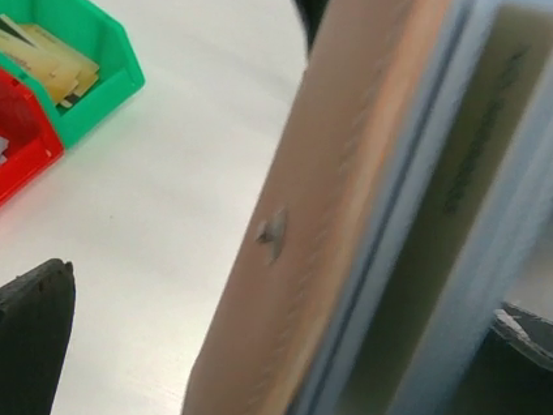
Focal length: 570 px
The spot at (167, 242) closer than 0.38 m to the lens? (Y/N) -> N
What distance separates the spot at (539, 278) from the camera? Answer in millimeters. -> ~687 mm
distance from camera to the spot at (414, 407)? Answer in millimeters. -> ~84 mm
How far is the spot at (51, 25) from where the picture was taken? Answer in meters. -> ~0.576 m
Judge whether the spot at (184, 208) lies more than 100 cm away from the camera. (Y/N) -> N
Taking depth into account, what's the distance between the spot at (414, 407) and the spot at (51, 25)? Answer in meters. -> ~0.597 m
